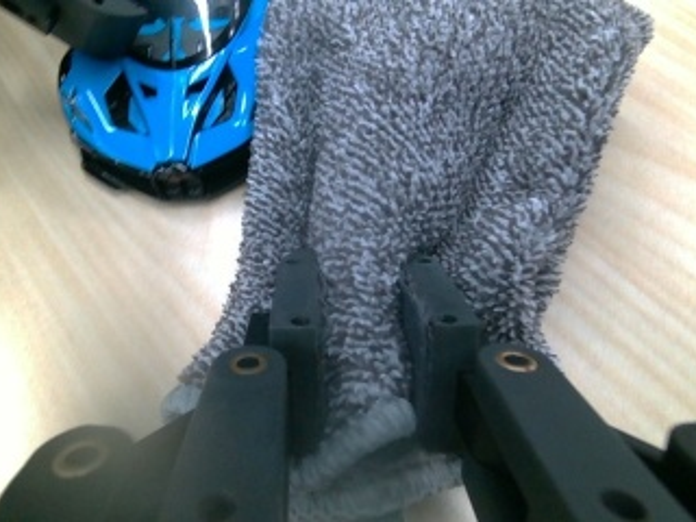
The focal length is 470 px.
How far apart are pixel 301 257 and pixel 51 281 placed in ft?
0.28

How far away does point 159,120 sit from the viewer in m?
0.13

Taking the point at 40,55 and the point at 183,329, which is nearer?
the point at 183,329

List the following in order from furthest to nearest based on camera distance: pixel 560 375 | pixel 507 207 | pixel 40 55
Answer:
1. pixel 40 55
2. pixel 507 207
3. pixel 560 375

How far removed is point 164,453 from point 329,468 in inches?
1.14

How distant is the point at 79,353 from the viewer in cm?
12.1

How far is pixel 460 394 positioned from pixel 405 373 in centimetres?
1.1

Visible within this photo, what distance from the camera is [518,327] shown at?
3.56 inches

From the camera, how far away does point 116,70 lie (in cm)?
13.1

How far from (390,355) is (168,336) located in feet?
0.23

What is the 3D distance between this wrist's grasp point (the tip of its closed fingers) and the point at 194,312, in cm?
4.5

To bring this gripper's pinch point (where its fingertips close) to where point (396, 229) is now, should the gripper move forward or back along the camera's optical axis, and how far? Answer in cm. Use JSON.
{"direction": "back", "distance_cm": 2.2}

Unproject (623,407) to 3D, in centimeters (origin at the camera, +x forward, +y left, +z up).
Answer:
(11.7, -6.6, -3.5)

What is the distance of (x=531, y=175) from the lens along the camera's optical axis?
0.312 ft

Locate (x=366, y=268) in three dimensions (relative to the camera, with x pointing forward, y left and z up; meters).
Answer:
(0.088, -0.003, -0.001)

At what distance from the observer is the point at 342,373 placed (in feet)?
0.26

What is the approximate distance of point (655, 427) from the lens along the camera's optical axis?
116 millimetres

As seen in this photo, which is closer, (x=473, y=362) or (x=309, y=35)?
(x=473, y=362)

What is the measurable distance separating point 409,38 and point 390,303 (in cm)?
5.5

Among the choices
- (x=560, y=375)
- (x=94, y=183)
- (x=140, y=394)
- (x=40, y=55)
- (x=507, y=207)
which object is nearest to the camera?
(x=560, y=375)

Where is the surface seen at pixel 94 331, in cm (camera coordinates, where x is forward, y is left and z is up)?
(12.4, 6.9, -1.9)

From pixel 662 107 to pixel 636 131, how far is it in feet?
0.05

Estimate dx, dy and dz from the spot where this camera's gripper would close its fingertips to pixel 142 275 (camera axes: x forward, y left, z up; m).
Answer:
(0.018, 0.059, 0.002)

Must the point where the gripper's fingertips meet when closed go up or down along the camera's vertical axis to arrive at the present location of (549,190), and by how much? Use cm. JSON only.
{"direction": "up", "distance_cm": 2.0}

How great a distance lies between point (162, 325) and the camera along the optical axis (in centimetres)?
12.5

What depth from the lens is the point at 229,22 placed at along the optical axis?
0.14m

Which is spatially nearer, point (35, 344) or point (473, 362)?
point (473, 362)
